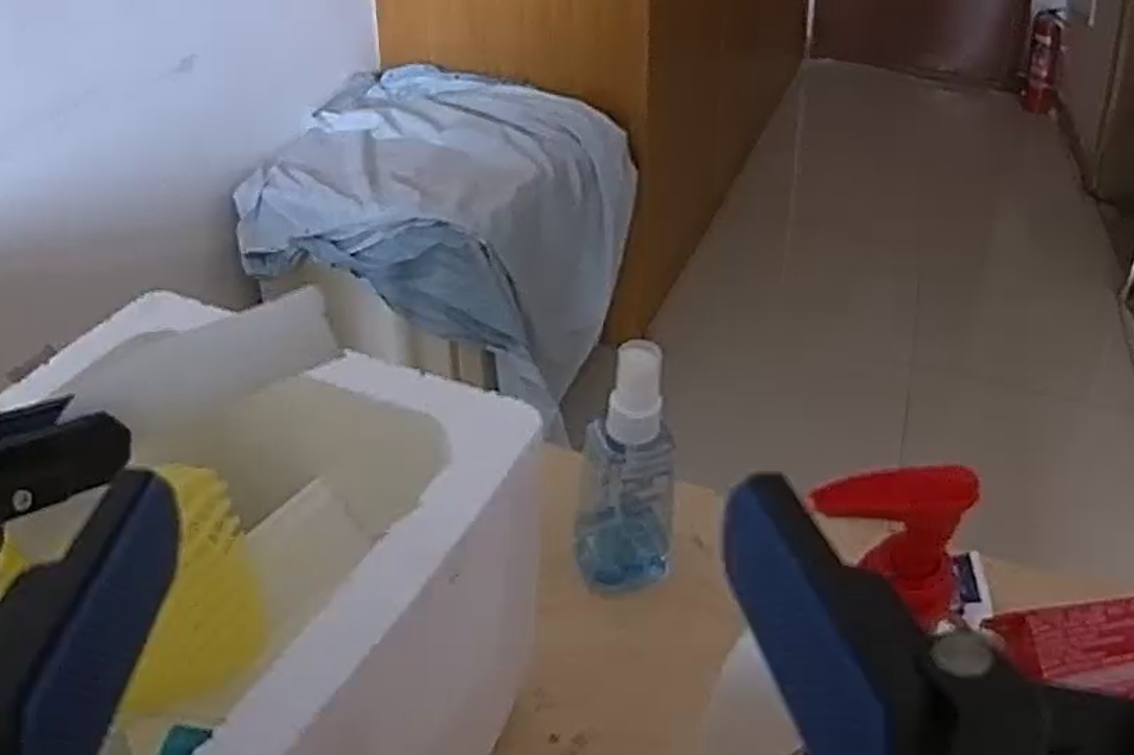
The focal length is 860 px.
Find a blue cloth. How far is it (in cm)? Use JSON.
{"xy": [482, 202], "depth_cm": 129.6}
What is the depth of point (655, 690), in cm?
32.2
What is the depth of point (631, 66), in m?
1.504
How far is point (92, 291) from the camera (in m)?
1.228
